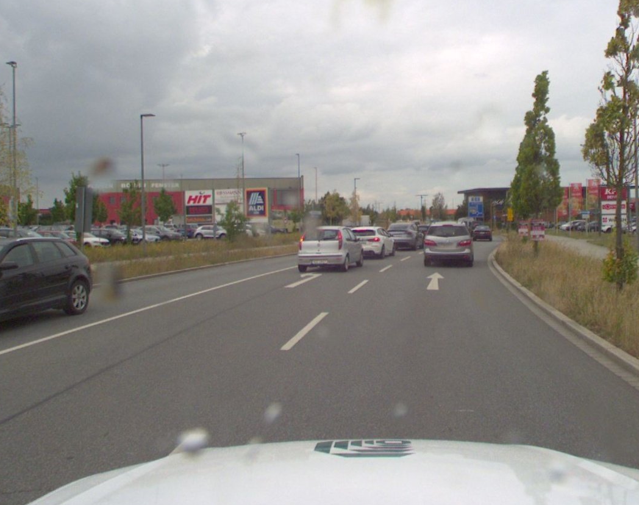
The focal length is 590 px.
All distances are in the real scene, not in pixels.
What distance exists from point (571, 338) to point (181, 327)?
5.51 m

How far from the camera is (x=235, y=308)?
10950mm

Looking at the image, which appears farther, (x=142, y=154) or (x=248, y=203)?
(x=248, y=203)

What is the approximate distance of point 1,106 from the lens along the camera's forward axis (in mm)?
23334

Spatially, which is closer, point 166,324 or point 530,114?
point 166,324

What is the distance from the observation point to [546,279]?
1341 centimetres

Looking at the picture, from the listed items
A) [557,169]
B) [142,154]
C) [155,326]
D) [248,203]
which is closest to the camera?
[155,326]

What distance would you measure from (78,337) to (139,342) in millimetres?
1143

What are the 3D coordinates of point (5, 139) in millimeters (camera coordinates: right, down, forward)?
(-11932, -4311, 23183)

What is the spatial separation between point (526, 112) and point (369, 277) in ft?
34.4

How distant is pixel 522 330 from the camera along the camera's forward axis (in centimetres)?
834

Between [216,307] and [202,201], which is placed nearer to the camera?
[216,307]

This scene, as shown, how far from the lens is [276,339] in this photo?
794 cm

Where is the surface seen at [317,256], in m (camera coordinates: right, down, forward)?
(-0.03, 0.11, 18.73)

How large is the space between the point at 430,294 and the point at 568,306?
365 cm

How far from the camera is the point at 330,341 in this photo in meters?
7.84

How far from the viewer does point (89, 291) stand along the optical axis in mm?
11399

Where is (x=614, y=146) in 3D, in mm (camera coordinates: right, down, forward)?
(5305, -1883, 10220)

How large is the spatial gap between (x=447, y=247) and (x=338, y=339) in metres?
13.1

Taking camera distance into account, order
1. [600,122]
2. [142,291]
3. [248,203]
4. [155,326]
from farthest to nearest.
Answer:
1. [248,203]
2. [142,291]
3. [600,122]
4. [155,326]

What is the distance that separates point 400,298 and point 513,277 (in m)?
4.76

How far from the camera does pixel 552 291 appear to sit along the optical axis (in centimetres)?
1114

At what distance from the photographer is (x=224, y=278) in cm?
1827
